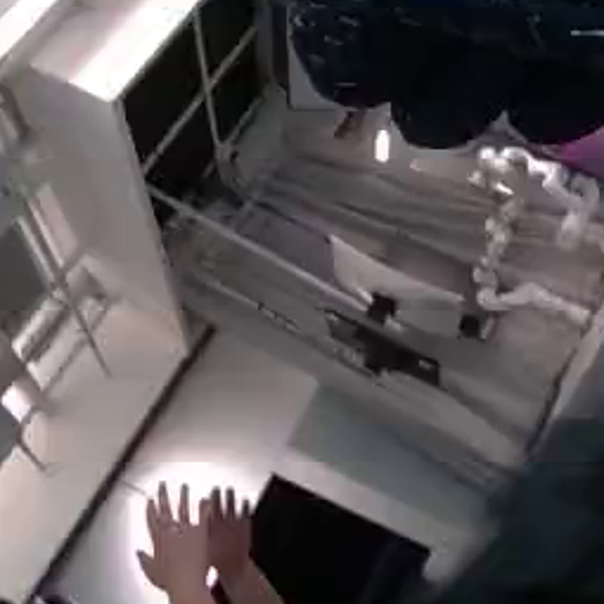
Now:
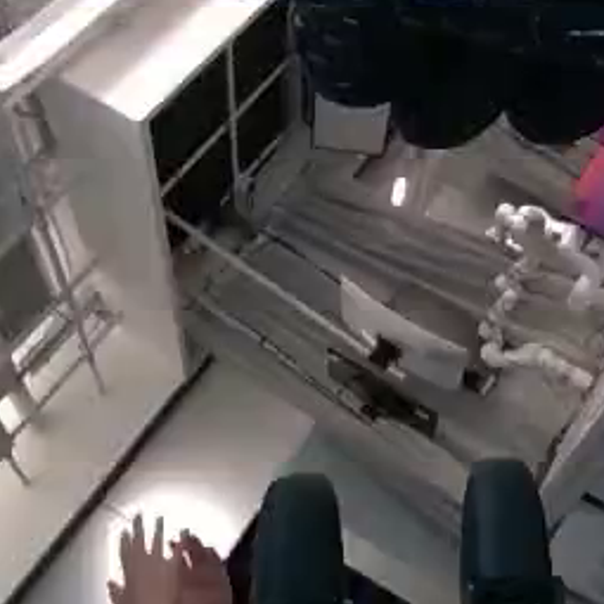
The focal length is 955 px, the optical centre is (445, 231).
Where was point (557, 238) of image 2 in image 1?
[542, 177]
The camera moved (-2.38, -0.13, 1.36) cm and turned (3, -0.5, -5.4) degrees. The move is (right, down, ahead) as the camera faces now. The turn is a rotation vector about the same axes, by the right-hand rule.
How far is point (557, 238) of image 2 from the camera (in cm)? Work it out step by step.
Same point in image 1: (542, 177)
Lens distortion: small
With the camera's turn undone = (542, 177) rotated by (-3, 0.5, 5.4) degrees = (553, 237)
Shift in x = 553 - 557 = -4 px, too small to triangulate
Estimated depth ≈ 402.8 cm
